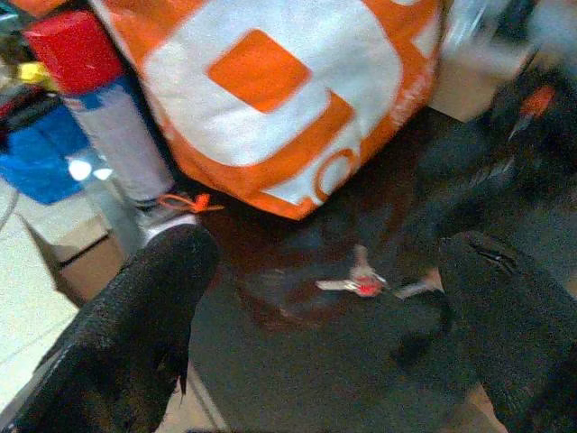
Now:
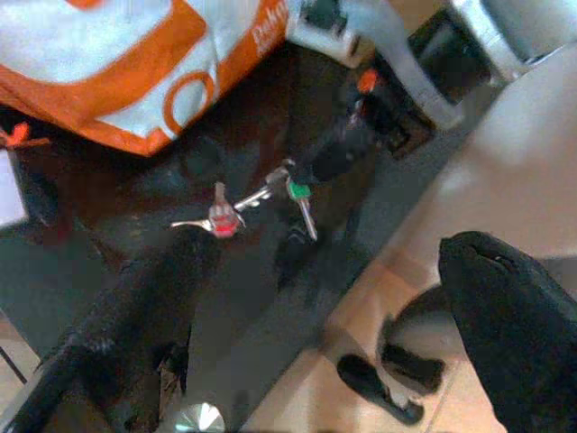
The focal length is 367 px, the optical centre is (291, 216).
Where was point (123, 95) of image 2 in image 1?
[283, 172]
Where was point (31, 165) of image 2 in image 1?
[206, 224]
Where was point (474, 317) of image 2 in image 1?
on the gripper
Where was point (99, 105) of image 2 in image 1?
[265, 180]
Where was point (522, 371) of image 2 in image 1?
on the gripper
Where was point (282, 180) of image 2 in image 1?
moved
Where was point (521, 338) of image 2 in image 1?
on the gripper
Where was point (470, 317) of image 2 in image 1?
on the gripper
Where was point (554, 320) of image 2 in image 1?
on the gripper
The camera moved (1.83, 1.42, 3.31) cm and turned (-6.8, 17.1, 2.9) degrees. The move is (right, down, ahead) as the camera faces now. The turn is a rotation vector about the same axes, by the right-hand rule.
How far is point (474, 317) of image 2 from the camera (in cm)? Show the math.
Same point in image 1: it moves with the camera, so can't triangulate
Estimated depth ≈ 8.4 cm
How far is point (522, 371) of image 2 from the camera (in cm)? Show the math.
Same point in image 1: it moves with the camera, so can't triangulate
Estimated depth ≈ 7.0 cm
